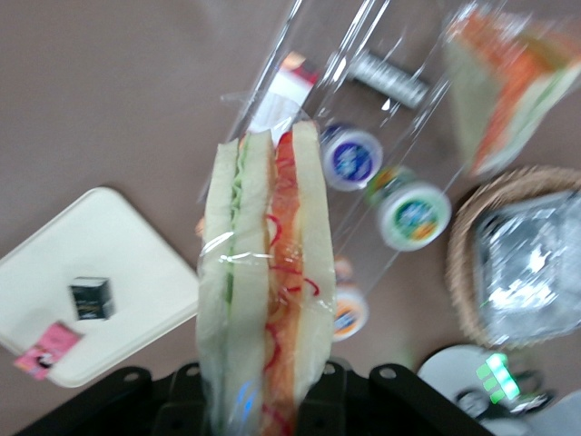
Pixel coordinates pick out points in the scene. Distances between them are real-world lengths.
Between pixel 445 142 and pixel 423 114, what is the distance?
0.179 feet

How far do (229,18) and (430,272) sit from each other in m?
0.493

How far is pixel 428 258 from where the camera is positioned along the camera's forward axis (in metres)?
0.585

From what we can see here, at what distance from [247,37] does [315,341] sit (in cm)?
44.4

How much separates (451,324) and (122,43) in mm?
693

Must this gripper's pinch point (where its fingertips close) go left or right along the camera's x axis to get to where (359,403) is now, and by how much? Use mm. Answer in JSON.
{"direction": "right", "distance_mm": 26}

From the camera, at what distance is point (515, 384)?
0.671 m

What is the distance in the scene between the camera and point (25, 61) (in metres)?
0.456

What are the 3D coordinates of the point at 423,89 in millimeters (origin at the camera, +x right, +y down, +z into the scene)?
(129, -129, 349)

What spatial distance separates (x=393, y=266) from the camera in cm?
59.0

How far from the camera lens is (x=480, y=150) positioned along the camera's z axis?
32.8 centimetres

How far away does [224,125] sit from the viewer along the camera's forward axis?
495 millimetres

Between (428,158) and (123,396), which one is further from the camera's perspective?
(428,158)

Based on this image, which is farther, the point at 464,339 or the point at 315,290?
the point at 464,339

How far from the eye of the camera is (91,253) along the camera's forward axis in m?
0.569

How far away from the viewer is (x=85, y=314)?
0.581 m

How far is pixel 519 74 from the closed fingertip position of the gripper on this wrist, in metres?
0.248

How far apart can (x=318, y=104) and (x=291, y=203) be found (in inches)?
15.06

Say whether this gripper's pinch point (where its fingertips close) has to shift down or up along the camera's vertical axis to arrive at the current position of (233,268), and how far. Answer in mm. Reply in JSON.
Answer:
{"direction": "up", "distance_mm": 36}

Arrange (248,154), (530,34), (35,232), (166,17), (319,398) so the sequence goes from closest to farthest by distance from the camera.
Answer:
(319,398)
(248,154)
(530,34)
(166,17)
(35,232)

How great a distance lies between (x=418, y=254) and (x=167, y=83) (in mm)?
463

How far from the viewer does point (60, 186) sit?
524 millimetres

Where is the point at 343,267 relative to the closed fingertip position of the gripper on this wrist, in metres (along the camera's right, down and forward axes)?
(0.065, 0.002, 0.239)

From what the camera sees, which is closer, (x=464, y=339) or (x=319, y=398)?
(x=319, y=398)

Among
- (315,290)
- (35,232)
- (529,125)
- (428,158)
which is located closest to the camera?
(315,290)

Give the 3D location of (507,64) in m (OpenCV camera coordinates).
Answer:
(0.158, -0.115, 0.257)

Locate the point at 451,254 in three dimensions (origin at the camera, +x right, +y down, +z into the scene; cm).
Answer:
(24.5, 5.7, 54.4)
